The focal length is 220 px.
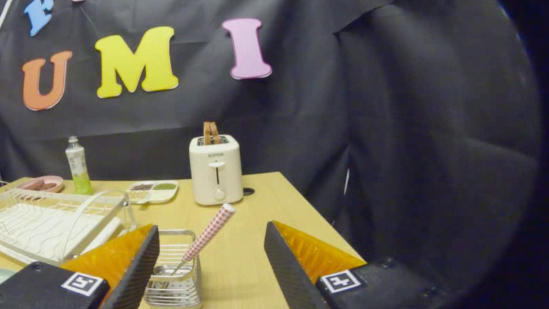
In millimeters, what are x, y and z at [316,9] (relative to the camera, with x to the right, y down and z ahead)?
(239, -704, 770)

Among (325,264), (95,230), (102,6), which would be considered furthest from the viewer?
(102,6)

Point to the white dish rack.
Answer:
(40, 223)

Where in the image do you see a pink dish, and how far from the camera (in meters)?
(42, 184), 0.495 meters

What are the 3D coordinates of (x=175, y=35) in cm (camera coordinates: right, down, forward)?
(-35.2, -52.9, 68.5)

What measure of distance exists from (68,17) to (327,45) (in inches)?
48.05

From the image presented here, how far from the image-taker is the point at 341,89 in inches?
33.55

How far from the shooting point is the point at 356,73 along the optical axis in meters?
0.77

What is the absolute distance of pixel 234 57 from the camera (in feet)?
2.49

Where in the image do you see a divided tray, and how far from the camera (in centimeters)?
(153, 191), 56.5 centimeters

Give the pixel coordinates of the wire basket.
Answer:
(174,281)

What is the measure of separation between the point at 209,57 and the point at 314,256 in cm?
82.7

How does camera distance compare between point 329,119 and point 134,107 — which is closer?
point 134,107

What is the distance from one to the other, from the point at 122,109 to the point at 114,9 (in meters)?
0.55

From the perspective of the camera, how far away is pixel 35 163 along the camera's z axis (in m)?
0.57

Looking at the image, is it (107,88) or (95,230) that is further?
(107,88)

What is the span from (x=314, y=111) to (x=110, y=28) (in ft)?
3.11

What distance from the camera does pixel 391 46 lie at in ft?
1.77

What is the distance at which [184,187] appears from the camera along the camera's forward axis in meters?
0.65

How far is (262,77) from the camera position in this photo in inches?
31.43

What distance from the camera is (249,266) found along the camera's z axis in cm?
29.2

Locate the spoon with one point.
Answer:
[207,238]

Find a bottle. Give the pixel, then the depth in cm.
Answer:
(78, 165), 46.3 cm
